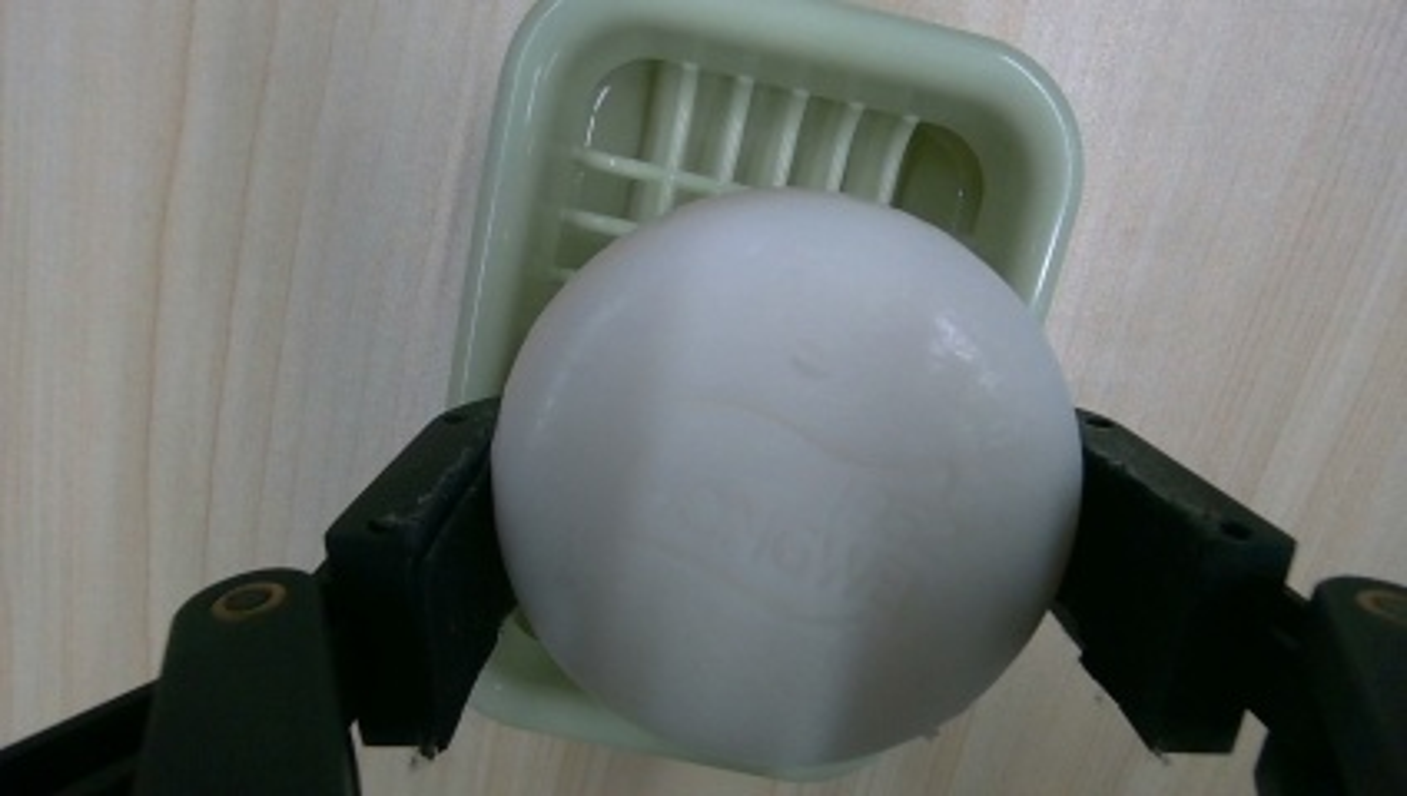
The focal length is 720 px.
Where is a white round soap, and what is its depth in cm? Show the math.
Position in the image: (788, 439)
Edges: (524, 345), (1047, 606)
Size in pixels = √((1047 − 524)² + (606 − 345)²) = 585 px
Real size ≈ 6.2 cm
Distance from the camera = focal length × real size ÷ size in pixels = 720 × 6.2 ÷ 585 = 7.6 cm
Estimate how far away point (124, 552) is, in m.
0.153
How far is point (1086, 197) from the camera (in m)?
0.133
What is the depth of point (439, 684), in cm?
7.0
